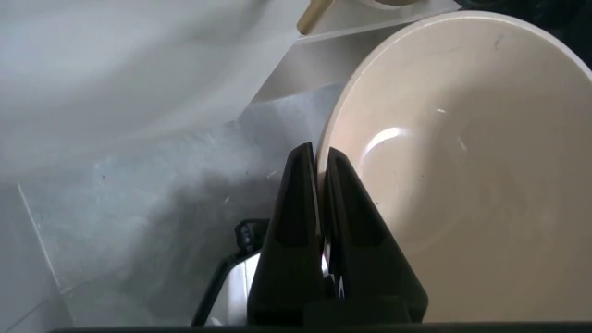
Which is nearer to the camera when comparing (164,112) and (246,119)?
(164,112)

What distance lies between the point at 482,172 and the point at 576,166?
0.039 metres

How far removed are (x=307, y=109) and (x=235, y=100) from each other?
0.378 metres

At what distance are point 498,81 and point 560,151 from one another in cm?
4.6

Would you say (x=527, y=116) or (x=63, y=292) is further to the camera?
(x=63, y=292)

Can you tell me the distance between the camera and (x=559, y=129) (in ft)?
0.479

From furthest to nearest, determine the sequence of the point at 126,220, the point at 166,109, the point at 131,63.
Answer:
the point at 126,220, the point at 166,109, the point at 131,63

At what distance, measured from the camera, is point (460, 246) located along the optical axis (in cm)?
16.4

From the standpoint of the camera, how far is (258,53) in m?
0.282

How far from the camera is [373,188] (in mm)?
164

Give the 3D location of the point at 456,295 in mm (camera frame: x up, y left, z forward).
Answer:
(-63, -81, 150)

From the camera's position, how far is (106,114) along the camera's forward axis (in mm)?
276

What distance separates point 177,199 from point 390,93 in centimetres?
61.3

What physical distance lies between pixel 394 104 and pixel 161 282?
66.9cm

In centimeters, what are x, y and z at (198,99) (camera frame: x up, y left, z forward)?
(8.0, 11.0, 34.8)

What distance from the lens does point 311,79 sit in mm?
662

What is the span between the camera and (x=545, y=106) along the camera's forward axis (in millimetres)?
146

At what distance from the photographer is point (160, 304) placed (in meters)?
0.657

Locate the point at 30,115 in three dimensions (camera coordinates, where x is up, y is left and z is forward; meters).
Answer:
(0.039, 0.191, 0.218)

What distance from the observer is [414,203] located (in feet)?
0.557

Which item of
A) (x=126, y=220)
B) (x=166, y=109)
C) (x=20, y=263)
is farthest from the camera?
(x=126, y=220)

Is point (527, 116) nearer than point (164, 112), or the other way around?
point (527, 116)

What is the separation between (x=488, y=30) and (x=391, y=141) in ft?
0.214
